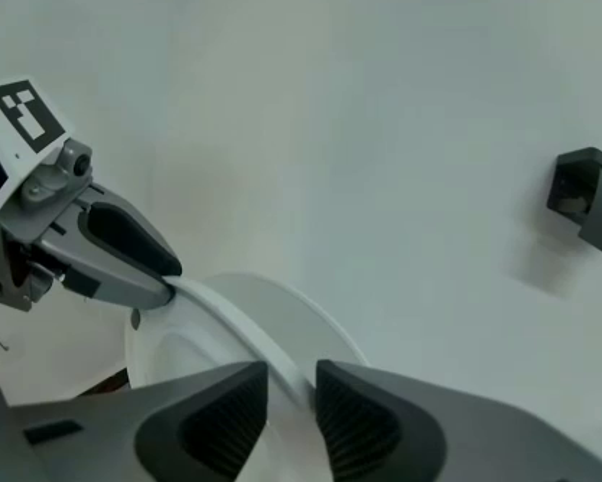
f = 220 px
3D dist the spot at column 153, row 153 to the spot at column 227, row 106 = 349 millimetres
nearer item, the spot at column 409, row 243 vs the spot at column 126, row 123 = the spot at column 409, row 243
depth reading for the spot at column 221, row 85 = 503 millimetres
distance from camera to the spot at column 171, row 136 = 617 millimetres
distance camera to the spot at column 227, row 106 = 508 millimetres
